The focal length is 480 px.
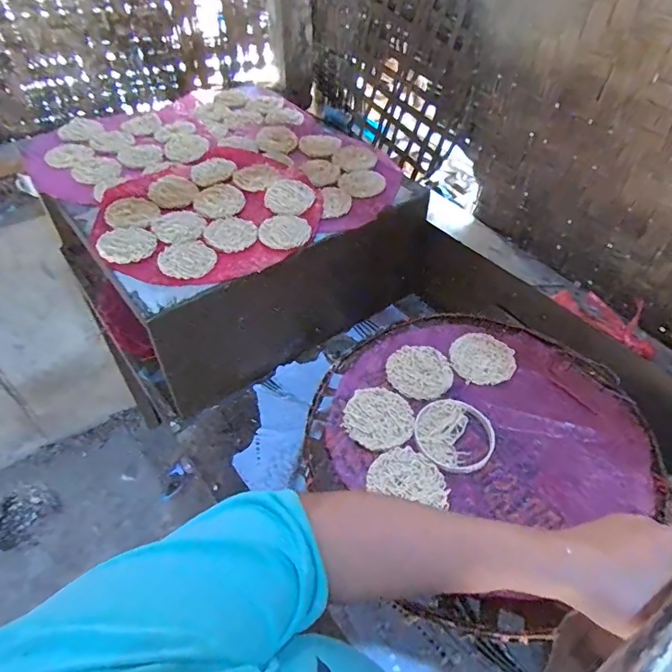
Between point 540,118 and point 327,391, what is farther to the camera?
point 540,118

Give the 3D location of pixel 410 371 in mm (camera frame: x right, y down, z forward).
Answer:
(93, 44, 603)

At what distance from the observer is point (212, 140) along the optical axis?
92.2 centimetres

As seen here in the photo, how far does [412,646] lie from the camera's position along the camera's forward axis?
58.8 centimetres

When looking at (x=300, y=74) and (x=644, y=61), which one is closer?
(x=644, y=61)

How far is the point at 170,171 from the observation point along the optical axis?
84.6 cm

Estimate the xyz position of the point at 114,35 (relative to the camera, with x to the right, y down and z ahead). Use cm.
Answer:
(-51.2, -69.4, 111.9)

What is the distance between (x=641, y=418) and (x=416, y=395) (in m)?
0.262

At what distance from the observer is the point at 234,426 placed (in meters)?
0.790

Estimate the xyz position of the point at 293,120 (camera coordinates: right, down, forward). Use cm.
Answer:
(-8.9, -44.9, 100.9)

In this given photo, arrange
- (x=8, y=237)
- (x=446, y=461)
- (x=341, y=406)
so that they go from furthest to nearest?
(x=8, y=237) > (x=341, y=406) > (x=446, y=461)

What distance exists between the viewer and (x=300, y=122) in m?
1.008

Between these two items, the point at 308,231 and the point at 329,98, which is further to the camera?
the point at 329,98

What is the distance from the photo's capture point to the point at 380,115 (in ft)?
3.746

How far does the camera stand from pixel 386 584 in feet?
1.108

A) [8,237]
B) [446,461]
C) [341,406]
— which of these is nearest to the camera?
[446,461]

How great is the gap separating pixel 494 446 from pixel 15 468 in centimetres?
155.9

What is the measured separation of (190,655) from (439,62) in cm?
105.5

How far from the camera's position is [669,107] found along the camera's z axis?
0.658m

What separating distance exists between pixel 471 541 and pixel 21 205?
1239 millimetres

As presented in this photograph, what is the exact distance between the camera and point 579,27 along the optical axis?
0.715m

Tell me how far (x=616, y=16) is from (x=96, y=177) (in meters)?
0.833

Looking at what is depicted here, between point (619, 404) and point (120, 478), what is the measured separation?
55.22 inches
